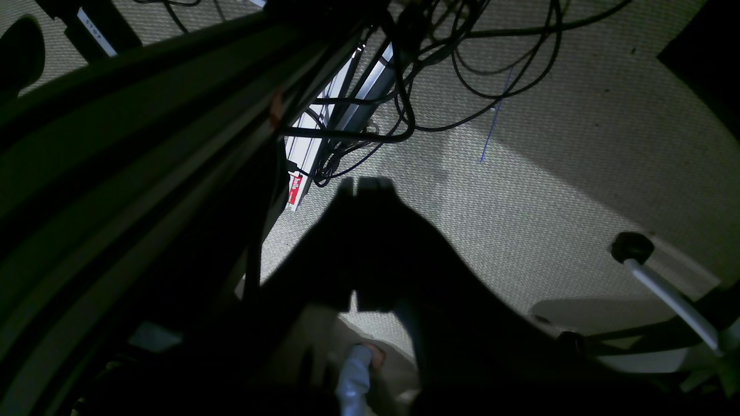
1. How far does the chair leg at (665, 290) lie from the point of view of this shot? Reply in plain English.
Its depth is about 24.7 in.
2. Work out how far the chair leg at (665, 290) is from point (367, 63). Reply in plain English.
Around 28.6 in, point to point.
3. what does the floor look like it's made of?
it looks like grey woven carpet.
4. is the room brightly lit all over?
no, much of it is dark
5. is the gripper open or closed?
it looks closed, with the dark tips together near the middle.
